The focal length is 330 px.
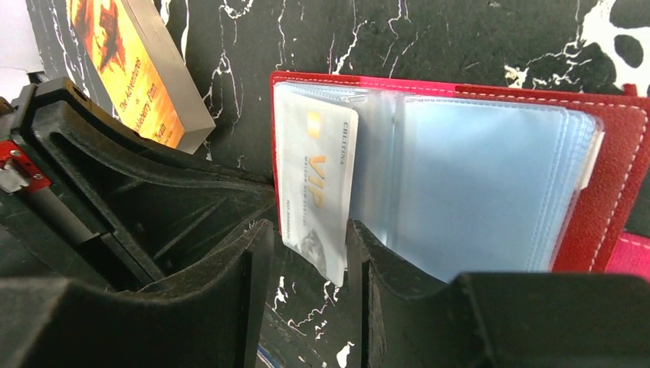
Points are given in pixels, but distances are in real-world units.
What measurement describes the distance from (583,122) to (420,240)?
7.2 centimetres

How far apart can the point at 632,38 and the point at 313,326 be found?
8.91 inches

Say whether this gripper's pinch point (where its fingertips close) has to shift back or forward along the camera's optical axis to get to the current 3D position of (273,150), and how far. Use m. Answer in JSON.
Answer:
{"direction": "forward", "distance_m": 0.038}

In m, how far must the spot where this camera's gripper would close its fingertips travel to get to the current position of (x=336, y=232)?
0.02

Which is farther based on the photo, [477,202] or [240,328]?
[477,202]

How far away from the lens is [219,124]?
234 millimetres

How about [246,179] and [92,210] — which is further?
[246,179]

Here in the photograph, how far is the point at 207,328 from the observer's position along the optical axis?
67 millimetres

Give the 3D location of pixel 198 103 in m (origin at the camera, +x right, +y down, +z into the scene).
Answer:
(-0.090, -0.059, 0.235)

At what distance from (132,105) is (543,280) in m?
0.31

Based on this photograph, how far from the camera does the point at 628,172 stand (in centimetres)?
9.7

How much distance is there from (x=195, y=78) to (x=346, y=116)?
0.479ft

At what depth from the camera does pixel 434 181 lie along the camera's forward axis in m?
0.13

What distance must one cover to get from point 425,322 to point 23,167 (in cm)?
13.9

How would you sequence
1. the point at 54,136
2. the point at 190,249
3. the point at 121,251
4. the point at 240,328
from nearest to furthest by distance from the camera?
the point at 240,328 < the point at 54,136 < the point at 121,251 < the point at 190,249

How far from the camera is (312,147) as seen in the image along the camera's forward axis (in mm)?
161

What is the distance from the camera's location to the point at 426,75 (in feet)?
0.43

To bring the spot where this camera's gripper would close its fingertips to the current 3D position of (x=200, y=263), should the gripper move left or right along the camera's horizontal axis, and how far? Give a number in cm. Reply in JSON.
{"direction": "left", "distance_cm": 2.8}

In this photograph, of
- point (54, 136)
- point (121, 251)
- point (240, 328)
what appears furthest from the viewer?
point (121, 251)

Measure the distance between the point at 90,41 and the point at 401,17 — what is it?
11.42 inches

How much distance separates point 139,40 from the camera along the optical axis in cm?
22.5

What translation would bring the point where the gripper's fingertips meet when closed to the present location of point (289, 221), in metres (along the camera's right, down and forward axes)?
(-0.013, 0.002, 0.041)

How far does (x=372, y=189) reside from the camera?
153 millimetres

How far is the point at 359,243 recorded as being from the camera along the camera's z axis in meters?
0.11

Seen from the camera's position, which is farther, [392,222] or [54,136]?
[392,222]

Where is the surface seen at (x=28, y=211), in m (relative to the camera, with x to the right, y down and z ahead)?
(-0.105, 0.009, 0.117)

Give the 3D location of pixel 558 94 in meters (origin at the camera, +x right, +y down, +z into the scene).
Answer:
(0.074, -0.030, 0.105)
